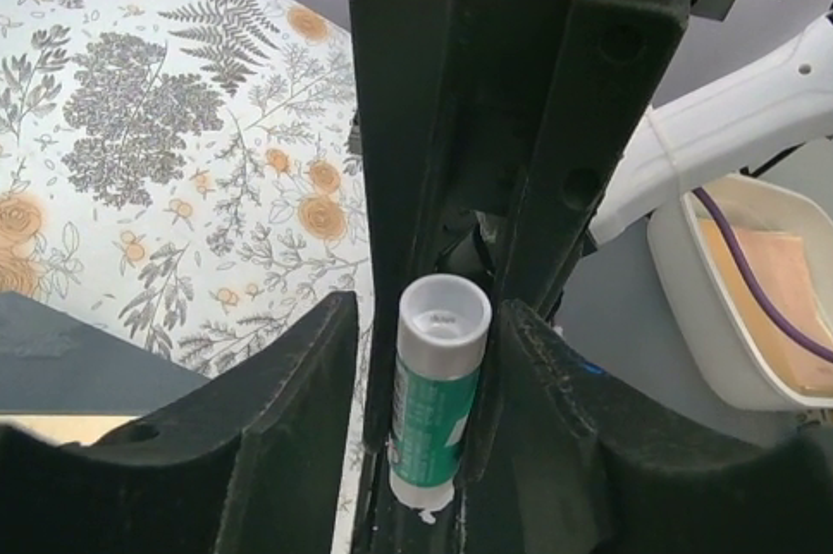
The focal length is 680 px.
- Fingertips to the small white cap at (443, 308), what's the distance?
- It measures 0.8 centimetres.
